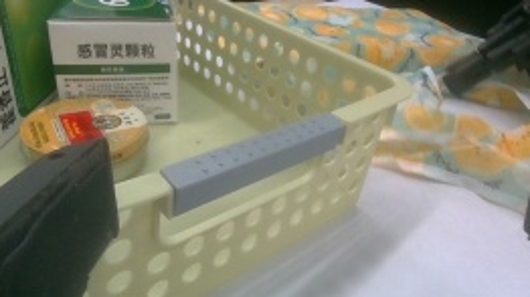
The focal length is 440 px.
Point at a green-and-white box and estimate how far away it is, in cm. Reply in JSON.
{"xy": [112, 27], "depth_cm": 27.0}
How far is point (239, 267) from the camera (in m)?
0.203
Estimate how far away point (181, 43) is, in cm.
37.0
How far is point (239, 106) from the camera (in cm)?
33.0
